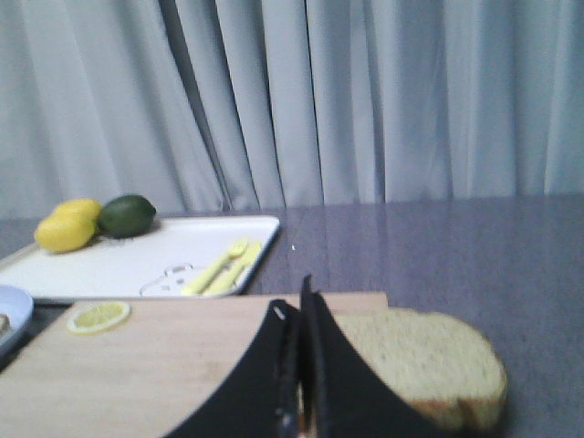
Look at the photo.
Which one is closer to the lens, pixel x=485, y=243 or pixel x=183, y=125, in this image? pixel x=485, y=243
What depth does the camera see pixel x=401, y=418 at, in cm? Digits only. 6.5
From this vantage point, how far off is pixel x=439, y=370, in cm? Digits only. 29.8
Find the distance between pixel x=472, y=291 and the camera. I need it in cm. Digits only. 45.8
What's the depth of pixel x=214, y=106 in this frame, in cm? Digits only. 77.9
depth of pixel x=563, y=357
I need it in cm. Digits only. 34.8
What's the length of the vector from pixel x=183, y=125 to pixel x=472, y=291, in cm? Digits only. 56.3
